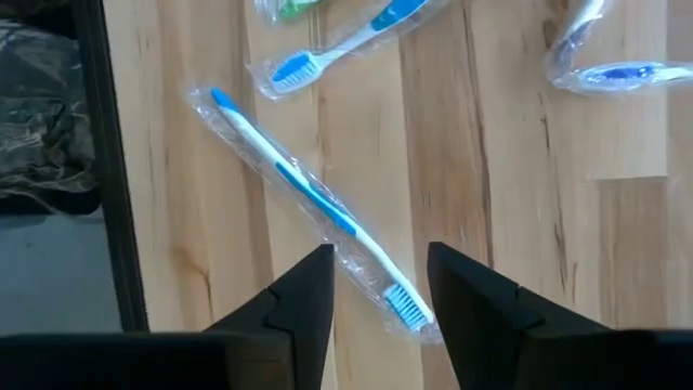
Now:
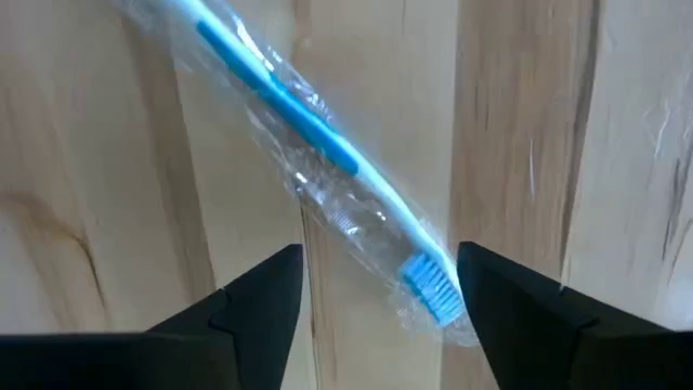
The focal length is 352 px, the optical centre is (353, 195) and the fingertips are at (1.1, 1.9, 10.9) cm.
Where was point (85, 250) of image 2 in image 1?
[206, 281]
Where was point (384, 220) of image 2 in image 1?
[374, 264]
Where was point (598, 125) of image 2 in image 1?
[497, 203]
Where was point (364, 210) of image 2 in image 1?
[362, 257]
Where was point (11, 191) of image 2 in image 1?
[176, 248]
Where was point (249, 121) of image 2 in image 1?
[298, 208]
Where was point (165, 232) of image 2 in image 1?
[250, 271]
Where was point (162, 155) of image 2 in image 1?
[253, 227]
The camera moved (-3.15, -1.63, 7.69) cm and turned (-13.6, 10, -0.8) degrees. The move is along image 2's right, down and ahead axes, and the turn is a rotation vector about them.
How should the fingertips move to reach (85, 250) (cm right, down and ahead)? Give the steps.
Match in image 1: (206, 281)
Lens distortion: small
Corrected for the turn = (206, 281) rotated by (13.6, -10, 0.8) degrees = (132, 197)
Shift in y = 197 - 250 = -53 px
Pixels from centre = 197 - 195 = 2 px
Depth = (focal length * move down - pixels from centre * move ahead) / shift = (352 * (-1.63) - 2 * 7.69) / (-53) = (-573.76 - 15.38) / (-53) = -589.14 / (-53) = 11.1 cm
Right of the camera: about -8.6 cm
Down from the camera: about 1.8 cm
From the fingertips = (right, down, depth) - fingertips = (-8.6, 1.8, 11.1) - (1.1, 1.9, 10.9) = (-9.7, -0.1, 0.2) cm
Between the fingers? no
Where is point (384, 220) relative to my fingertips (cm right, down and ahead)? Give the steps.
Match in image 1: (374, 264)
Lens distortion: small
Corrected for the turn = (374, 264) rotated by (13.6, -10, 0.8) degrees = (312, 179)
Shift in x = 312 - 384 = -72 px
Pixels from centre = 312 - 353 = -41 px
Depth = (focal length * move right - pixels from centre * move ahead) / shift = (352 * (-3.15) - (-41) * 7.69) / (-72) = (-1108.8 - (-315.29)) / (-72) = -793.51 / (-72) = 11.0 cm
Right of the camera = (x - centre x) * depth / focal length = (384 - 353) * 11.0 / 352 = 1.0 cm
Down from the camera = (y - centre y) * depth / focal length = (220 - 195) * 11.0 / 352 = 0.8 cm
From the fingertips = (right, down, depth) - fingertips = (1.0, 0.8, 11.0) - (1.1, 1.9, 10.9) = (-0.1, -1.1, 0.1) cm
Between the fingers? yes
